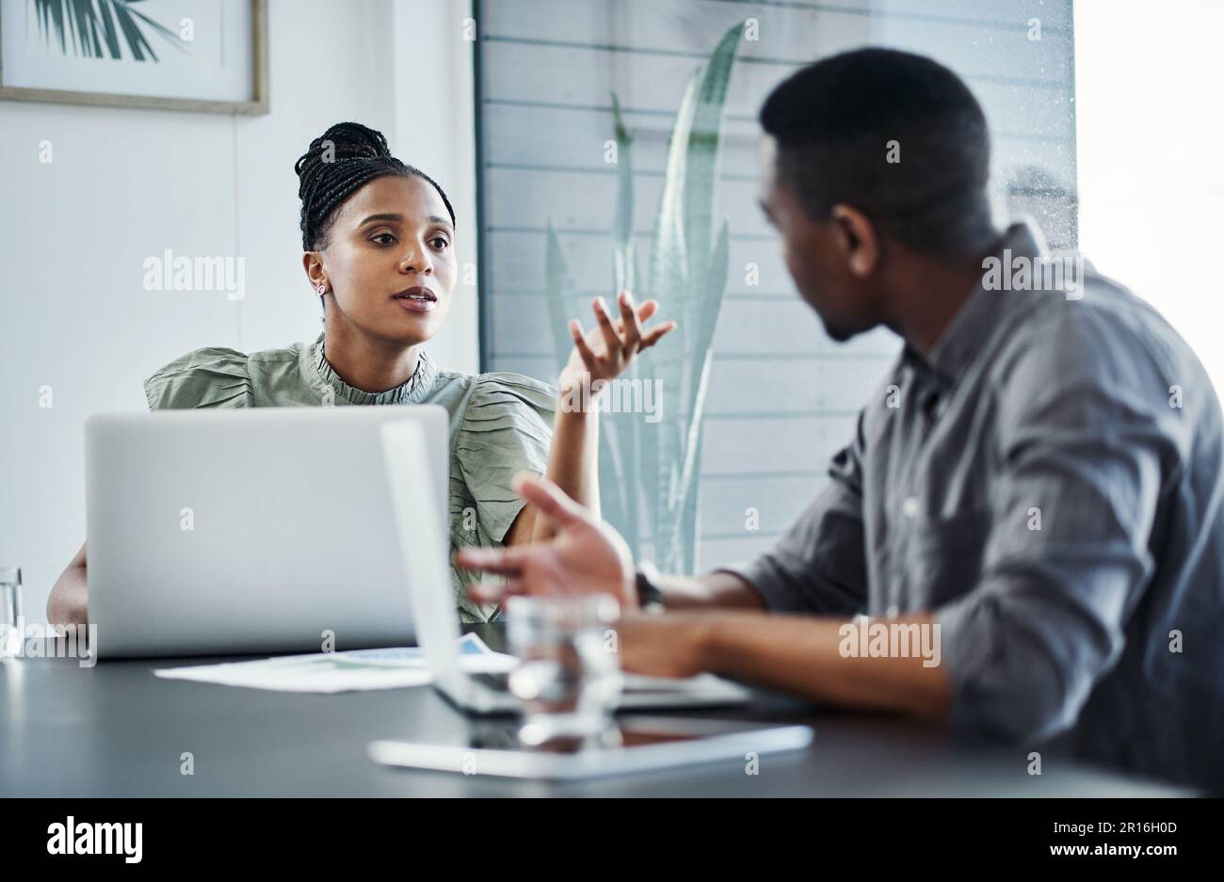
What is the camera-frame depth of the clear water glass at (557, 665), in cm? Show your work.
Opposite edges: (563, 597), (563, 751)
Real span parallel to the image plane ≈ 11.3 cm
Span in pixels = 751 - 597 = 154 px
Focal length ≈ 1320 px
Distance = focal length * real span / span in pixels = 1320 * 11.3 / 154 = 96.9 cm
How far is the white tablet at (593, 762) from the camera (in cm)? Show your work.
Opposite edges: (381, 765), (811, 729)
Real span parallel to the image plane ≈ 31.9 cm
Span in pixels = sqrt((811 - 381)^2 + (765 - 729)^2) = 432 px
Distance = focal length * real span / span in pixels = 1320 * 31.9 / 432 = 97.5 cm
